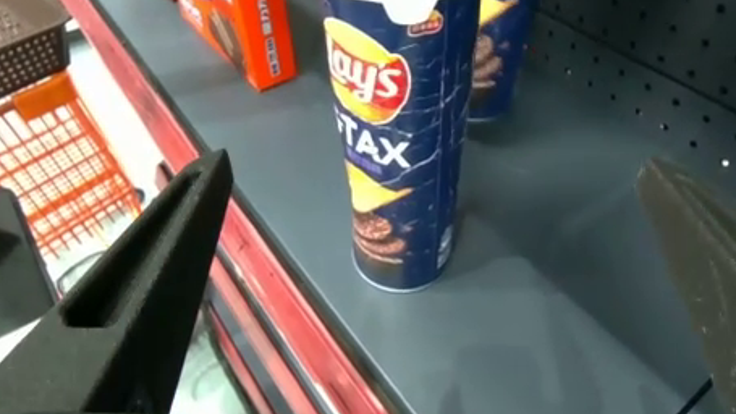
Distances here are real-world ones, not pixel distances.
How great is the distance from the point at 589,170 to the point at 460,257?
0.13 m

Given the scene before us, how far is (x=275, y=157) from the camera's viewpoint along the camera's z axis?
1.415 feet

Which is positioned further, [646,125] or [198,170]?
[646,125]

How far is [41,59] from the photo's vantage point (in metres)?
0.72

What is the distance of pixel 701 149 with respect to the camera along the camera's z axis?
0.38 metres

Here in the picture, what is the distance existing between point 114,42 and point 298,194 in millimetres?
303

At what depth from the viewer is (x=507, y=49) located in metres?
0.33

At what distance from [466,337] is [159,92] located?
0.35 meters

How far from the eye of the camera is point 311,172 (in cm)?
41.8

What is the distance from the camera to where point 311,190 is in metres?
0.41

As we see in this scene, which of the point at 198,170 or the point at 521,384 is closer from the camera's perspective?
the point at 198,170

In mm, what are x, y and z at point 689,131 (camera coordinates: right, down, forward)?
(236, -55, 376)

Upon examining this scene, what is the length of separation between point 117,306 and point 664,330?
12.73 inches

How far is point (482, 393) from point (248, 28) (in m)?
0.32

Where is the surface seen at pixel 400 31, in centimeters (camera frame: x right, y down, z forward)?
(1.2, -6.3, 19.0)

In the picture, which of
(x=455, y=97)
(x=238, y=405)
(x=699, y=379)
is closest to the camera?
(x=455, y=97)

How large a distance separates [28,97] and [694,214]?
83.5 centimetres

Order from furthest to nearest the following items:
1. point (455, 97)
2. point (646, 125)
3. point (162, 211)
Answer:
point (646, 125) → point (455, 97) → point (162, 211)

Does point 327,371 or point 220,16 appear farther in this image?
point 220,16

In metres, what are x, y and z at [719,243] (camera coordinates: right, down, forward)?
(0.060, 0.006, 0.088)

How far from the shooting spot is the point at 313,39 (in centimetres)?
53.6

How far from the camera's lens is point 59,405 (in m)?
0.07

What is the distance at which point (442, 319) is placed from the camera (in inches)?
13.05
